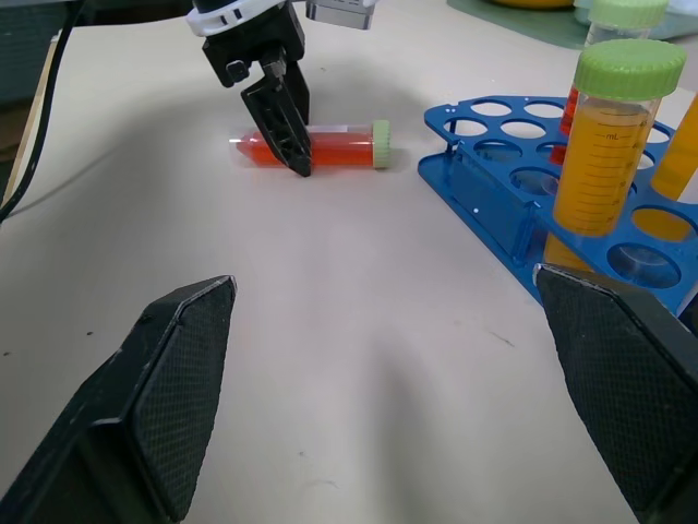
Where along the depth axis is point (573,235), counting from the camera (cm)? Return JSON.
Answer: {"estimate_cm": 19.9}
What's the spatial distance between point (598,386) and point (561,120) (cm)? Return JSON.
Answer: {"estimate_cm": 25.3}
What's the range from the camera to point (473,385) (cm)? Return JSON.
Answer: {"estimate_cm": 18.5}
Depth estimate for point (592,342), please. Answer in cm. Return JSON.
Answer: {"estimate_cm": 7.8}
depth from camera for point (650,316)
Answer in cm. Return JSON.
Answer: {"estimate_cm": 6.8}
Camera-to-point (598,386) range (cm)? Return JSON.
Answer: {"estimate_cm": 7.6}
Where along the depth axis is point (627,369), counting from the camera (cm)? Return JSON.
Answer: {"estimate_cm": 6.8}
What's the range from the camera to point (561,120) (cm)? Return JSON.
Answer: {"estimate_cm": 28.0}
